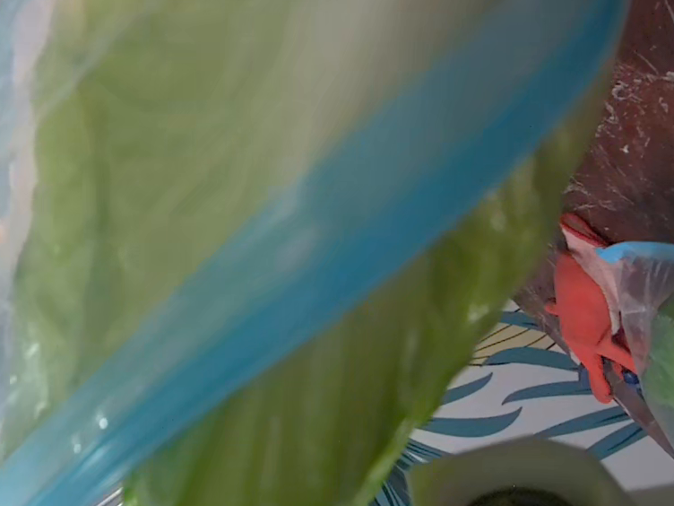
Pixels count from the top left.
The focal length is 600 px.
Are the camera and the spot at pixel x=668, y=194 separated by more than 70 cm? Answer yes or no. No
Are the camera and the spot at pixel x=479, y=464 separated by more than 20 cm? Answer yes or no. No
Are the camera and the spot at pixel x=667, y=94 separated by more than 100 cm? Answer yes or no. No
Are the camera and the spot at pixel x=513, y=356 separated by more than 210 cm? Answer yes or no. No
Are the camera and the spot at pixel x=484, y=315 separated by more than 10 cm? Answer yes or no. No
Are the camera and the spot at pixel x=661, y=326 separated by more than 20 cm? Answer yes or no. Yes
